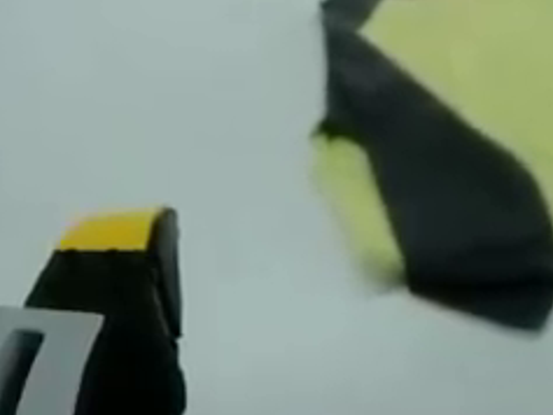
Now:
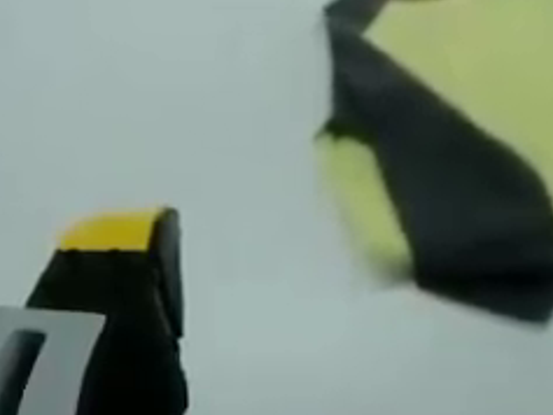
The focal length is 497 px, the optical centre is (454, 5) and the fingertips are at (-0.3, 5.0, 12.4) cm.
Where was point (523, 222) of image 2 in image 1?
[517, 227]
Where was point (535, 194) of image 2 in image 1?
[530, 198]
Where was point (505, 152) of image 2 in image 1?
[500, 154]
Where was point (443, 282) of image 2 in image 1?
[436, 288]
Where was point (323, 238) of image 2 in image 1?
[316, 241]
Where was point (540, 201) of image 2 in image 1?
[534, 205]
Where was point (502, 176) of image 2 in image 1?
[497, 178]
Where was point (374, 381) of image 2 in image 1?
[367, 384]
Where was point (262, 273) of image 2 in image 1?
[255, 274]
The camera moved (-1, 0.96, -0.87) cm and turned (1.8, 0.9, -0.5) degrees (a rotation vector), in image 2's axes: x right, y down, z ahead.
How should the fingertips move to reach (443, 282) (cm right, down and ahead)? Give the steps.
Match in image 1: (436, 288)
Lens distortion: large, but it mostly cancels out here
Without the rotation = (436, 288) rotated by (-1.8, -0.9, 0.5) degrees = (425, 309)
Shift in y = 309 - 282 = 27 px
Pixels from centre = 309 - 5 = 304 px
Depth = (focal length · move down - pixels from centre · move ahead) / shift = (497 · 0.96 - 304 · (-0.87)) / 27 = (477.12 - (-264.48)) / 27 = 741.6 / 27 = 27.5 cm
Right of the camera ≈ -0.7 cm
Down from the camera ≈ 17.3 cm
Offset = (right, down, depth) - fingertips = (-0.7, 17.3, 27.5) - (-0.3, 5.0, 12.4) = (-0.4, 12.3, 15.1) cm
Between the fingers? no
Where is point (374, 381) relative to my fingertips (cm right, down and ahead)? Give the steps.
Match in image 1: (367, 384)
Lens distortion: too large to triangulate
Depth by eye ≈ 22.2 cm
Right of the camera ≈ -4.6 cm
Down from the camera ≈ 21.6 cm
Offset = (right, down, depth) - fingertips = (-4.6, 21.6, 22.2) - (-0.3, 5.0, 12.4) = (-4.3, 16.6, 9.8) cm
Between the fingers? no
